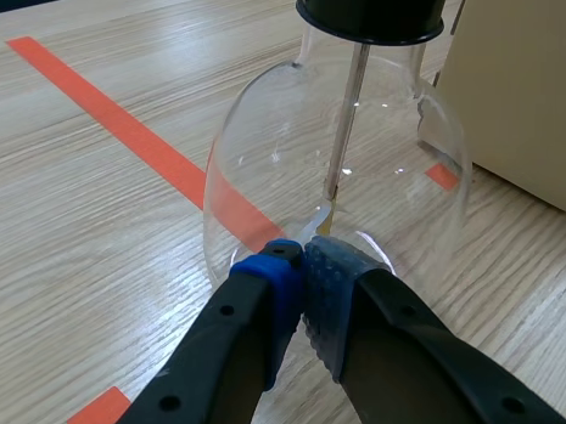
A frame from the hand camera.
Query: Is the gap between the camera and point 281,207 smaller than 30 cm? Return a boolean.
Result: True
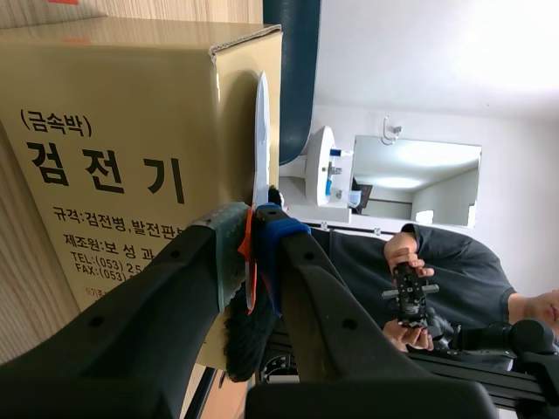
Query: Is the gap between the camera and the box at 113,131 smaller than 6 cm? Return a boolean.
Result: False
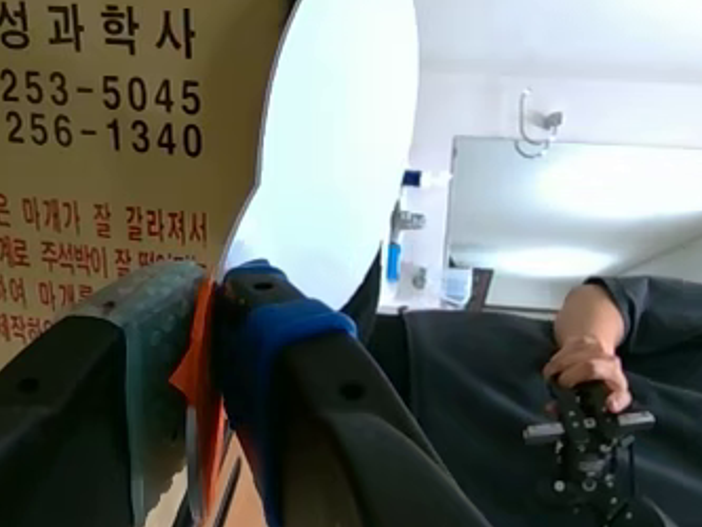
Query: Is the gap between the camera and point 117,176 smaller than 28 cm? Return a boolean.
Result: True
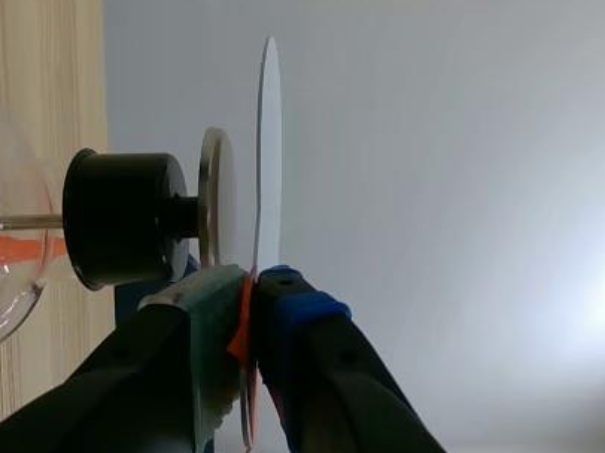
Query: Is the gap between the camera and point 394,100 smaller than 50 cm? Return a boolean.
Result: False
